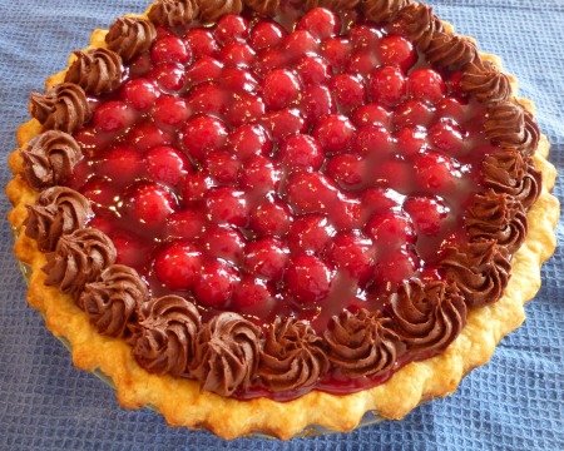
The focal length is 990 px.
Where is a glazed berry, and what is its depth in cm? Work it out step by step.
Position in the image: (149, 204)
Edge pixels: (124, 194), (172, 212)
Apparent size = sqrt((172 - 124)^2 + (212 - 194)^2) = 51 px
Actual size: about 2.2 cm
Depth = focal length * actual size / apparent size = 990 * 2.2 / 51 = 42.7 cm
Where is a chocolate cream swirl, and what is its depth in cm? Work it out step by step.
Position in the image: (227, 353)
Edge pixels: (217, 392), (236, 313)
Apparent size = sqrt((236 - 217)^2 + (392 - 313)^2) = 81 px
Actual size: about 3.2 cm
Depth = focal length * actual size / apparent size = 990 * 3.2 / 81 = 39.1 cm
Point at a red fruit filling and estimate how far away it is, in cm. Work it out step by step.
Position in the image: (280, 167)
Edge pixels: (77, 171), (479, 163)
Apparent size = sqrt((479 - 77)^2 + (171 - 163)^2) = 402 px
Actual size: about 18.5 cm
Depth = focal length * actual size / apparent size = 990 * 18.5 / 402 = 45.6 cm
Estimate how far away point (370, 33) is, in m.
0.510
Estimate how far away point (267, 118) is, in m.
0.468
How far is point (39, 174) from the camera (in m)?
0.445
